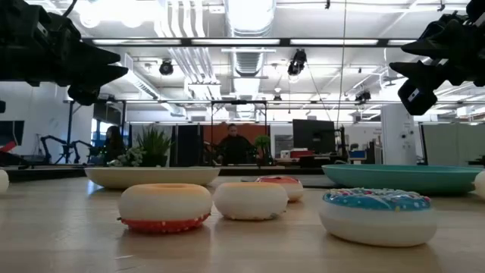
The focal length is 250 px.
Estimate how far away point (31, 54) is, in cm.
32.7
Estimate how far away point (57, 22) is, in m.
0.39
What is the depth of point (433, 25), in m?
0.39
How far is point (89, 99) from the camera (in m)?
0.45
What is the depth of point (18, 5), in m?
0.39
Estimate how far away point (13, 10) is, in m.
0.38
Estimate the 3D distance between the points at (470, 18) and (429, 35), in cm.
5.0
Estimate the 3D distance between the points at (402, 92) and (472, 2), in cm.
15.6
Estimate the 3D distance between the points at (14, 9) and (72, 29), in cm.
7.8
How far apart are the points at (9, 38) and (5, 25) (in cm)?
2.0
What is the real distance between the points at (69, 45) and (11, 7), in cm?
12.0
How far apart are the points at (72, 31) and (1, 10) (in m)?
0.09
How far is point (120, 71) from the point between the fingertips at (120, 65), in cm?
1.7
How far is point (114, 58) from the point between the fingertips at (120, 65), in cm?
2.0
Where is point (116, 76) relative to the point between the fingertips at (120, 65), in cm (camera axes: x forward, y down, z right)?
1.2, 1.5, -1.3
